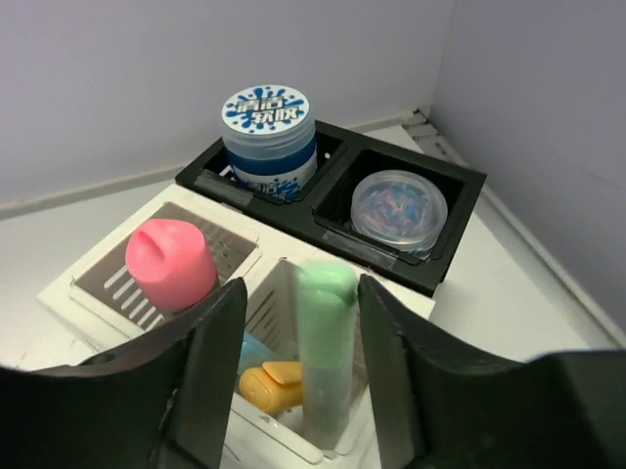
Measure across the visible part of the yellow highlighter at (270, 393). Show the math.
Physical size ≈ 2.3 cm
Opposite edges: (269, 361), (272, 414)
Size in pixels = sqrt((272 - 269)^2 + (414 - 361)^2) = 53 px
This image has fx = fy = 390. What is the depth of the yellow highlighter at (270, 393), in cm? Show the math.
Depth = focal length * physical size / size in pixels = 390 * 2.3 / 53 = 16.9 cm
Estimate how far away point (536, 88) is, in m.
0.385
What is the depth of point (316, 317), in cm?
14.1
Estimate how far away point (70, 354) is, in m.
0.323
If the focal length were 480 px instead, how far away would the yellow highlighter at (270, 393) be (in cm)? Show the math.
Depth = focal length * physical size / size in pixels = 480 * 2.3 / 53 = 20.8 cm
